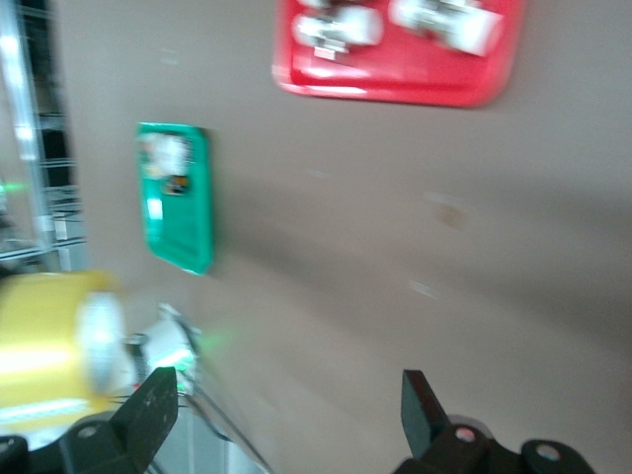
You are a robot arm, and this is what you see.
Tell me whether the surface at (297, 86) is closer to the camera than the surface at (185, 127). Return a boolean.
Answer: true
What distance is there between the surface at (161, 204) and the surface at (600, 288)? Tell me briefly.
Answer: Roughly 35.6 inches.
the depth at the surface at (151, 251)? Tell me briefly.
Answer: Around 43.0 inches.
How far away from the viewer does the surface at (183, 252) sit? Tell me briefly.
Answer: Roughly 36.6 inches.
Give the depth of the surface at (297, 112) relative to the camera. Answer in a sentence.
Answer: The depth is 24.6 inches.
